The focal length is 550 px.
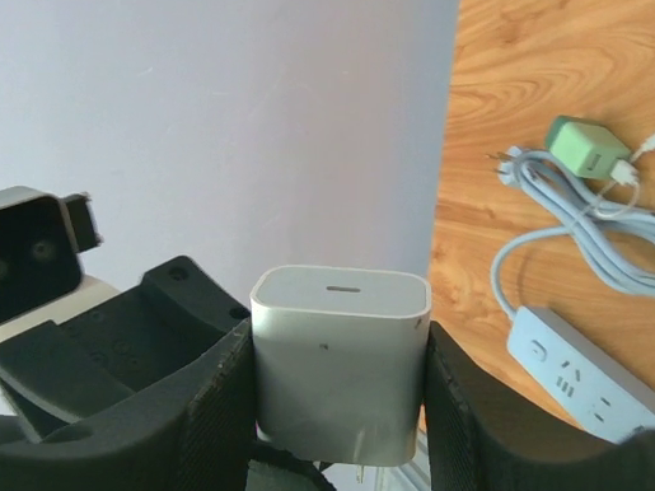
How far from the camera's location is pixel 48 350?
18.1cm

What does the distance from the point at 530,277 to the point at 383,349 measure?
37.3 cm

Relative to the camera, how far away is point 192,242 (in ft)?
2.009

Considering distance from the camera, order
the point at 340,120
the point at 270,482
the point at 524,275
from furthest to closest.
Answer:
the point at 340,120
the point at 524,275
the point at 270,482

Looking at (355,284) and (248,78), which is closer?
(355,284)

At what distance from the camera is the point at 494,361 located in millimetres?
501

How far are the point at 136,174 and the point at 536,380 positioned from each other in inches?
17.36

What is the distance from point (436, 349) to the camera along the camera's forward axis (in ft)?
0.386

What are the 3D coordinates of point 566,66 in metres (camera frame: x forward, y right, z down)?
(0.434, 0.194, -0.145)

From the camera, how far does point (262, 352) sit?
0.423ft

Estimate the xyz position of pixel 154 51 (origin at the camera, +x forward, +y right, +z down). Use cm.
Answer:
(57.7, -17.6, -19.8)

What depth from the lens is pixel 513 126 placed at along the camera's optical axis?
49.7cm

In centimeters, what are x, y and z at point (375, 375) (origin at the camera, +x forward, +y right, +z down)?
(12.6, 1.1, 3.0)

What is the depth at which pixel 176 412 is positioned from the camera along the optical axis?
8.7 cm

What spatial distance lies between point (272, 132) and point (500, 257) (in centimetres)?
29.9

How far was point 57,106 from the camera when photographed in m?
0.559

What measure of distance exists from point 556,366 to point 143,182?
0.442 metres

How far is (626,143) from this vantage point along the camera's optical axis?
1.214 ft

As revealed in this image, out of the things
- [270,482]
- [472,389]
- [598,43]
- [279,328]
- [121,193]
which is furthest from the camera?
[121,193]

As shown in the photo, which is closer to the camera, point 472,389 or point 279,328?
point 472,389

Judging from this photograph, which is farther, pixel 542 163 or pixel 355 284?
pixel 542 163

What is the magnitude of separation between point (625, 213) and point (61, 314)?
0.320 metres

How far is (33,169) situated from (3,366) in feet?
1.450
